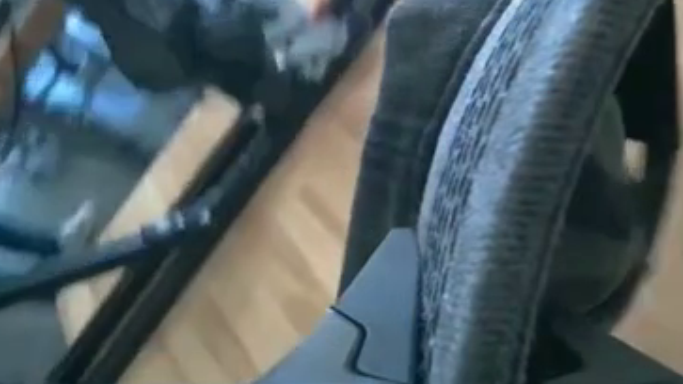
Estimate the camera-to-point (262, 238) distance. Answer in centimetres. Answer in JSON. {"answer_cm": 53.6}
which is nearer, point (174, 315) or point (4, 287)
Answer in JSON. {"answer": "point (4, 287)"}
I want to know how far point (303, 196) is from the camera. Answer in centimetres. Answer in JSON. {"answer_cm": 52.1}
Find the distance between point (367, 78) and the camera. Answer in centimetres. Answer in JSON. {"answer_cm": 52.4}
